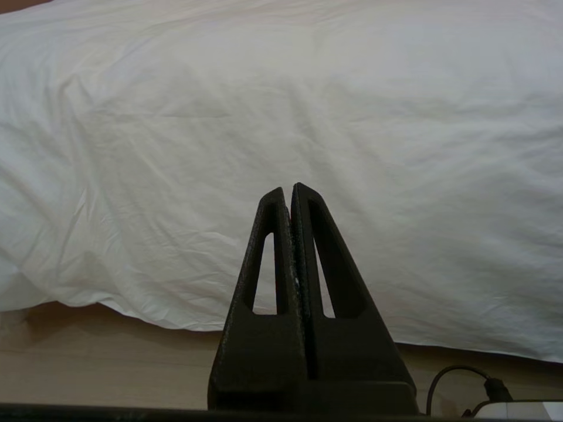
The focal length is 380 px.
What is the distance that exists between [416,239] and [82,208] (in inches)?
18.36

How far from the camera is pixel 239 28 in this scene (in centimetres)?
54.6

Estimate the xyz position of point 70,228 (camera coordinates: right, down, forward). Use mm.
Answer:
(-311, 26, 542)

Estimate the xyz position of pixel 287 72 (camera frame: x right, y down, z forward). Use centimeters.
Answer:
(0.8, -17.7, 49.2)

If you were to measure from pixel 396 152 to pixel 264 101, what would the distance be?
0.581ft

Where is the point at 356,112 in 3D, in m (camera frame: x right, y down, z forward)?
(0.092, -0.122, 0.482)

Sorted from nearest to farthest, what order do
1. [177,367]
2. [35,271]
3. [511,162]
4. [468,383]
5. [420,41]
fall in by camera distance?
[511,162] < [420,41] < [35,271] < [468,383] < [177,367]

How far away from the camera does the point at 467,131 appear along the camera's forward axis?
1.532 feet

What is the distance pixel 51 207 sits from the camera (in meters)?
0.53

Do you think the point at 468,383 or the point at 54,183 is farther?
the point at 468,383

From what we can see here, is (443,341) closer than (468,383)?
Yes

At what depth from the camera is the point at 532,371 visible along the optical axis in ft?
2.44

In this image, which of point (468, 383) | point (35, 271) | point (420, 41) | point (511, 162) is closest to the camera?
point (511, 162)

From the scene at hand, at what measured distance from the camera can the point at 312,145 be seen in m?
0.49

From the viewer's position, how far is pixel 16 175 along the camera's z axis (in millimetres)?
516

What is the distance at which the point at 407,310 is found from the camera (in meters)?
0.56

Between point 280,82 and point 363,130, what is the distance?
12.2 cm

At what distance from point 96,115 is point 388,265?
0.45m

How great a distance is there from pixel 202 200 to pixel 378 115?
256 mm

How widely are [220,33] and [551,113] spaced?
0.43m

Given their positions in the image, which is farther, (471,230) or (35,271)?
(35,271)

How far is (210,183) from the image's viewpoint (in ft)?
1.70

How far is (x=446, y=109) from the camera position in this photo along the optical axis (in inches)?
18.52
